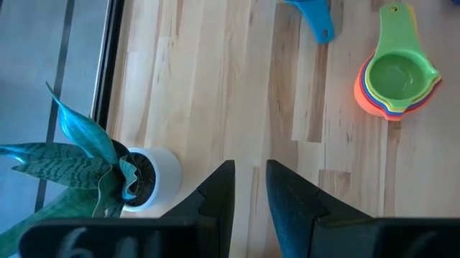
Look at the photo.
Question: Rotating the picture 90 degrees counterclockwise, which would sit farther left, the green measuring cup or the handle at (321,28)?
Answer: the handle

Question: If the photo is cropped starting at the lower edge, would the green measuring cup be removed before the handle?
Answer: yes

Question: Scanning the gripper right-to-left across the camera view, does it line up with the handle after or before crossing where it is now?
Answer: before

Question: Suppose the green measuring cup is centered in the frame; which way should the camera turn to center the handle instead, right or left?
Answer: left

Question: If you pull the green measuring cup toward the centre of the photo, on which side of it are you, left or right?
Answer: left

